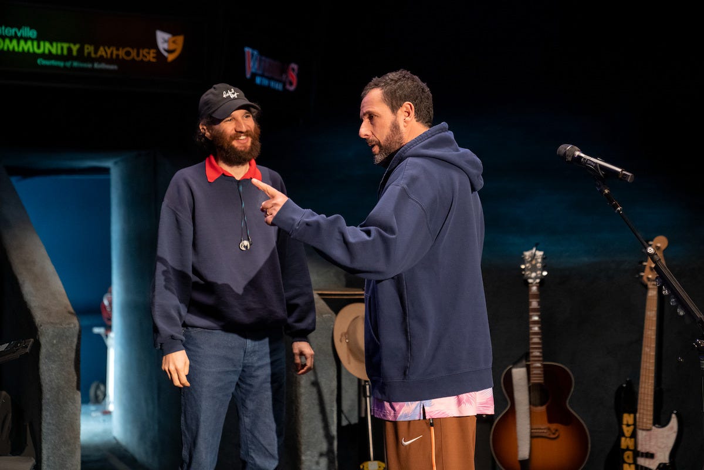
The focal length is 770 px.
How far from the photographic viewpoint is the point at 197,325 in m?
3.26

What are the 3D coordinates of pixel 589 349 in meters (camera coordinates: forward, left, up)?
(5.25, -1.61, -0.78)

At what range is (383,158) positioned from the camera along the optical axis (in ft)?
8.98

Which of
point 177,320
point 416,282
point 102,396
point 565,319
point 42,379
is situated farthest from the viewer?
point 102,396

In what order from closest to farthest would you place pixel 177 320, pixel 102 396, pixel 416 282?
1. pixel 416 282
2. pixel 177 320
3. pixel 102 396

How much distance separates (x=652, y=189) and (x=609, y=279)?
0.70 meters

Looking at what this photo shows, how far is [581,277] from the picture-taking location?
17.4 ft

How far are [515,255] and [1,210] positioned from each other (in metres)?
3.43

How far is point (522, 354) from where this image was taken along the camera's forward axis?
208 inches

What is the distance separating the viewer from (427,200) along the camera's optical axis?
8.09ft

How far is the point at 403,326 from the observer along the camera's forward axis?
2.52 m

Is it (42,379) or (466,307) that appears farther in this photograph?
(42,379)

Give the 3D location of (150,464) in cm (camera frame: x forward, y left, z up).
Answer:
(605, 157, -179)

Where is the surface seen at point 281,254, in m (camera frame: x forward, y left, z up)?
(3.61, 0.33, -0.09)

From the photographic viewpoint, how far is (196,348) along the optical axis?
326 cm

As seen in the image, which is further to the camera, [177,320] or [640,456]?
[640,456]

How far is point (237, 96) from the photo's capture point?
348cm

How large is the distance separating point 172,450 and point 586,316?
10.1 feet

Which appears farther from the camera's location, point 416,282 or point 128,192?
point 128,192

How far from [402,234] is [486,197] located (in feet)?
11.1

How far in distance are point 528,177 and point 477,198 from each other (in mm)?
3041

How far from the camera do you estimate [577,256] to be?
17.4 ft

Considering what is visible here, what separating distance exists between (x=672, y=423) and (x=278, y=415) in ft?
8.65
